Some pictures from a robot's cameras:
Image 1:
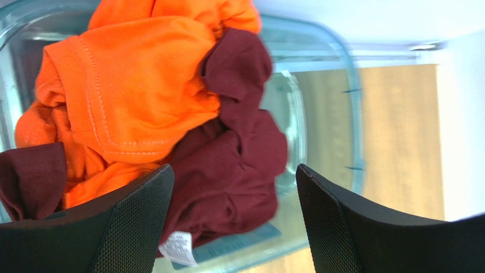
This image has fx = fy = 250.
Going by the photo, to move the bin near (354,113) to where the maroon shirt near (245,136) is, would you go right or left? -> left
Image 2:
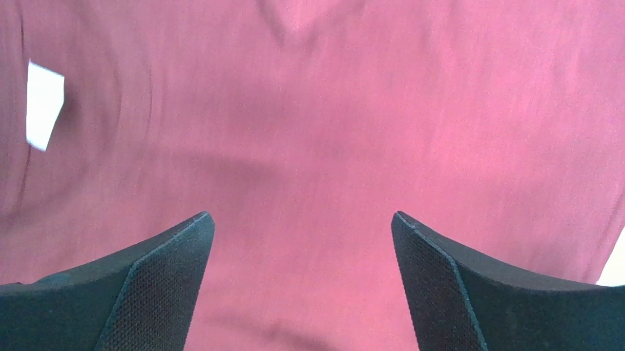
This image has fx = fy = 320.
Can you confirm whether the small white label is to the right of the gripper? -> no
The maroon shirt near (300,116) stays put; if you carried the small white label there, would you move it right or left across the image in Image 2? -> right
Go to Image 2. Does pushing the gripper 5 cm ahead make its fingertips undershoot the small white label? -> yes
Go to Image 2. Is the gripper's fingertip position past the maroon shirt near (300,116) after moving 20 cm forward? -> yes
